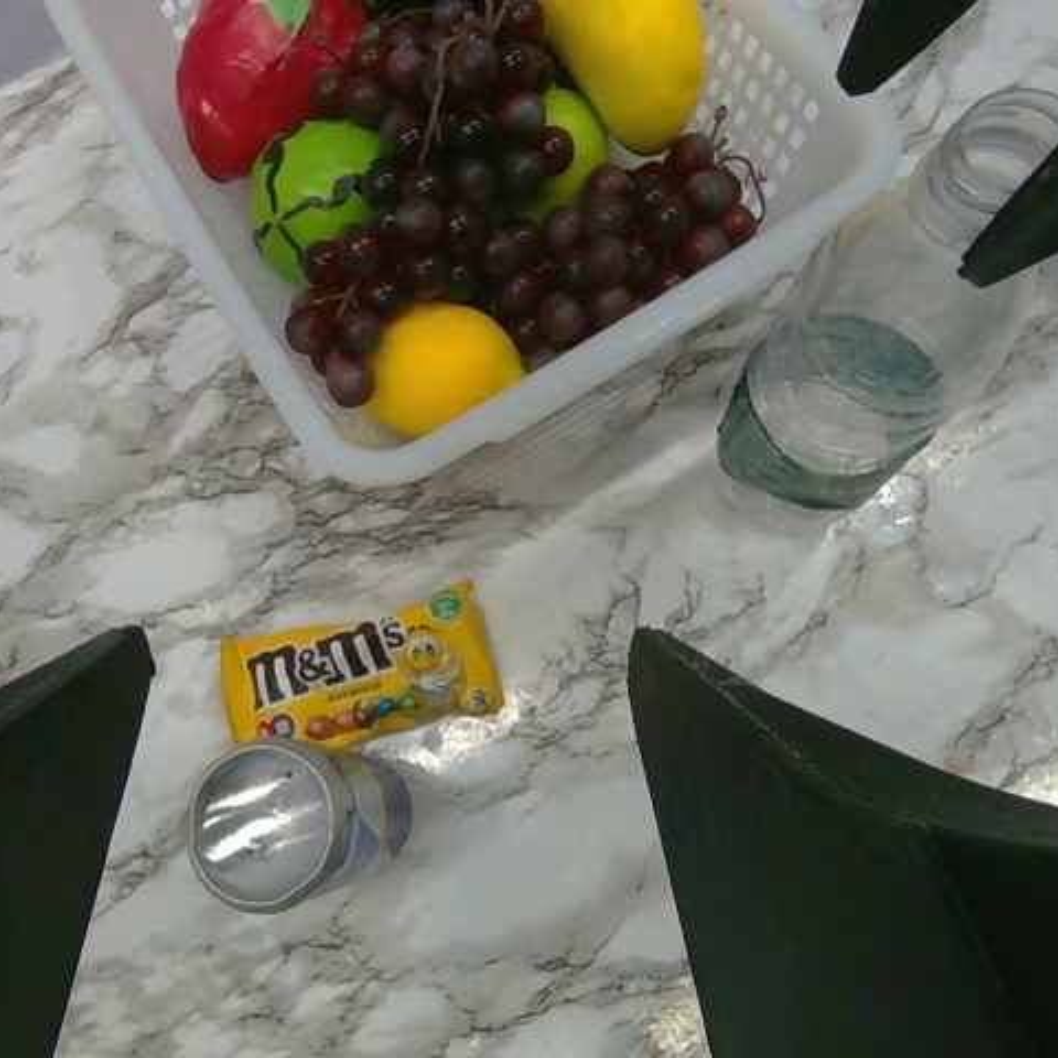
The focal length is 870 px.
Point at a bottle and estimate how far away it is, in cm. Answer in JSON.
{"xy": [882, 342], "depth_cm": 23.8}
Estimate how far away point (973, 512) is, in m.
0.385
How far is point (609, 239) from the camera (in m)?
0.362
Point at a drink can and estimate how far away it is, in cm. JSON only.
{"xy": [294, 821], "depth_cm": 25.7}
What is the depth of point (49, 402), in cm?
47.8
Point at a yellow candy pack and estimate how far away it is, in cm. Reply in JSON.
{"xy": [338, 684], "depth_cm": 39.1}
